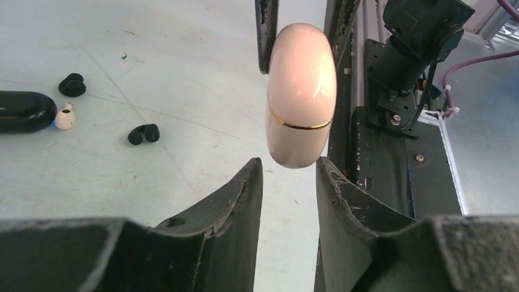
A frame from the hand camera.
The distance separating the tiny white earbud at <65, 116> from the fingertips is 223mm.
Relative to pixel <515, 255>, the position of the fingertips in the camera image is higher.
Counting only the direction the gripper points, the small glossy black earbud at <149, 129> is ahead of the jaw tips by 91mm.
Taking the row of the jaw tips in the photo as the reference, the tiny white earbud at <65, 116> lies above it.
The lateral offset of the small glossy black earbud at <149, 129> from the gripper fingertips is 128mm to the left.
